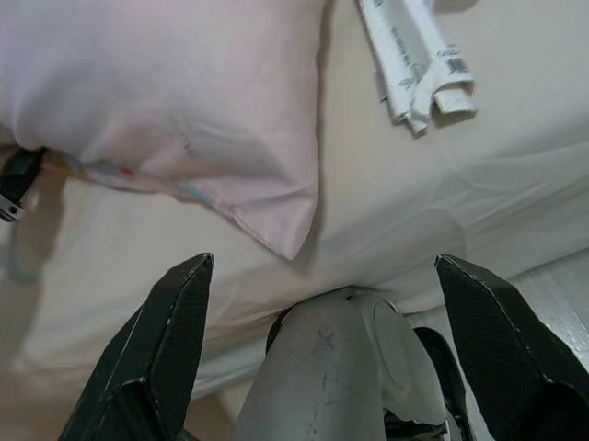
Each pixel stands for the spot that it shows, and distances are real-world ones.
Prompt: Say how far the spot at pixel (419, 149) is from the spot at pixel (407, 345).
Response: 16.3 centimetres

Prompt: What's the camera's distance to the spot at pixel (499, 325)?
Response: 8.0 centimetres

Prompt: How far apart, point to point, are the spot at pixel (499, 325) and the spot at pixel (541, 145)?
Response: 14.6 centimetres

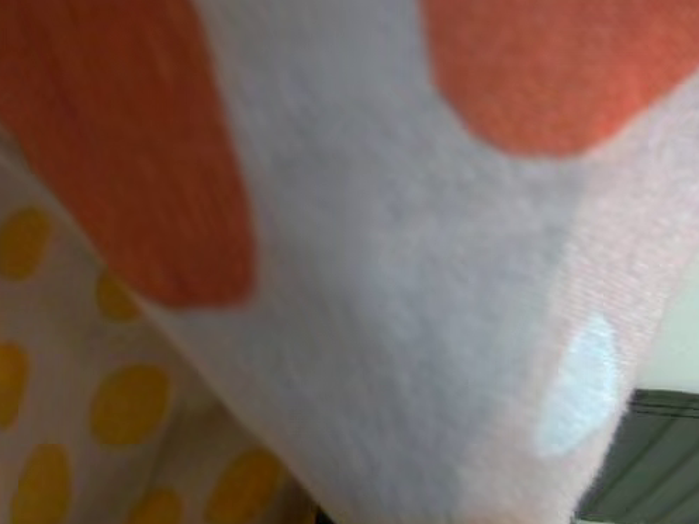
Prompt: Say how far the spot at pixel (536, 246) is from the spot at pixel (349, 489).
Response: 3.4 centimetres

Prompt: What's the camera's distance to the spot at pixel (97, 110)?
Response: 4.4 centimetres

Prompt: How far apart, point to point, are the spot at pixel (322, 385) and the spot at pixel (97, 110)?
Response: 3.1 centimetres

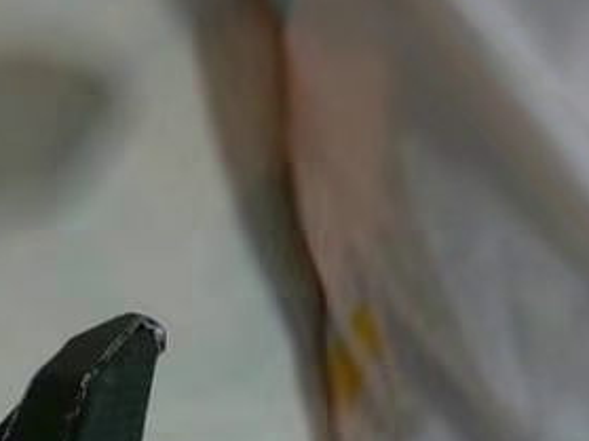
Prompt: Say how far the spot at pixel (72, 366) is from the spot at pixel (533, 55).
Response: 9.4 centimetres

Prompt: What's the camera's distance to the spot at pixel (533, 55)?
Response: 14.5 centimetres

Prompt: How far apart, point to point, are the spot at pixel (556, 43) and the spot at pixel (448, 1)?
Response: 2.1 centimetres

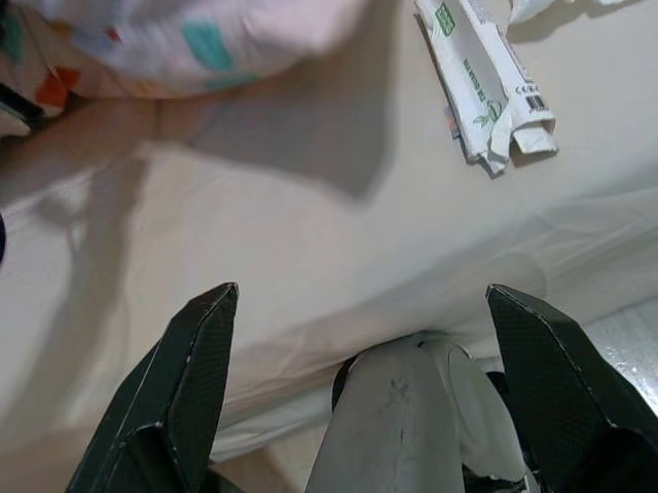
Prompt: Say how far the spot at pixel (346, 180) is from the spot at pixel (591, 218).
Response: 12.8 centimetres

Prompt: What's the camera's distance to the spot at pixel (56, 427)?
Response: 28.4 centimetres

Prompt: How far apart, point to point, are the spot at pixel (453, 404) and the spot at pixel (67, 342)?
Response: 26.2 centimetres

